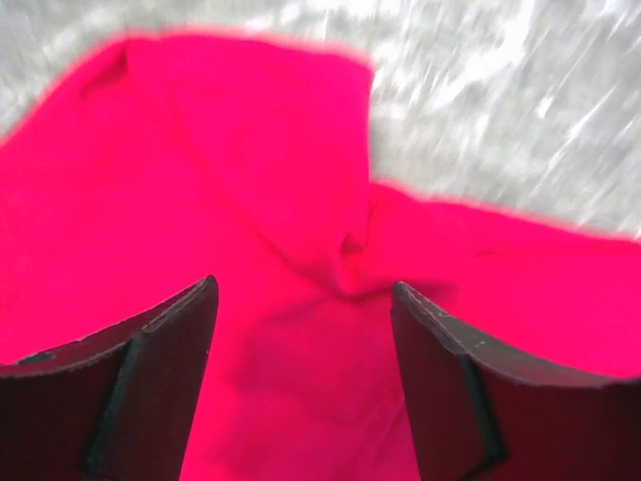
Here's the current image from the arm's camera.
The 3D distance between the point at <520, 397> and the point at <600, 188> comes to 25.9 centimetres.
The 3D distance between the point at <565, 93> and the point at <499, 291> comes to 14.1 centimetres.
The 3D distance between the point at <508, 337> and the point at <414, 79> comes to 16.3 centimetres.
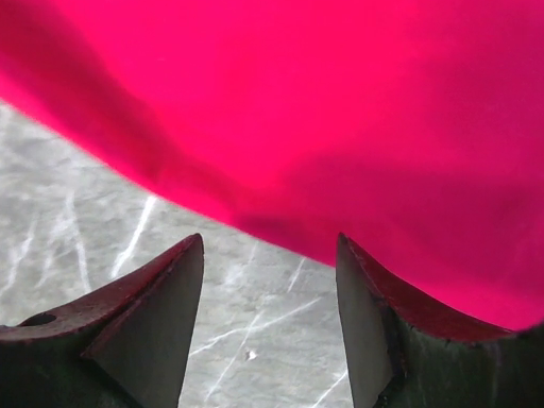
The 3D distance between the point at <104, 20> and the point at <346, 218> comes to 12.6 centimetres.
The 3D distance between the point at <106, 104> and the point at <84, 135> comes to 1.8 centimetres.
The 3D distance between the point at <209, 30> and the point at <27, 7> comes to 7.9 centimetres.
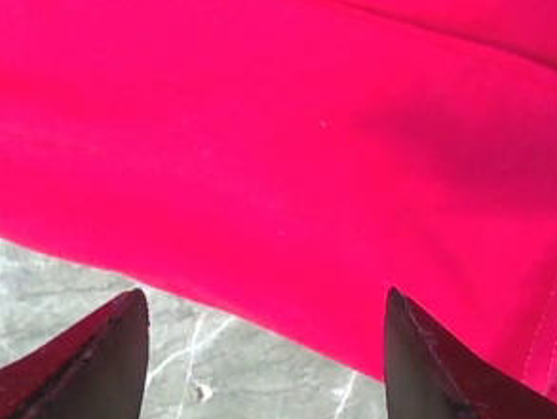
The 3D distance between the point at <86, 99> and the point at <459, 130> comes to 10.6 centimetres.
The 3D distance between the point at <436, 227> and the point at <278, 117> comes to 5.6 centimetres.
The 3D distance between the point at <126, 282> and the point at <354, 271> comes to 7.5 centimetres.
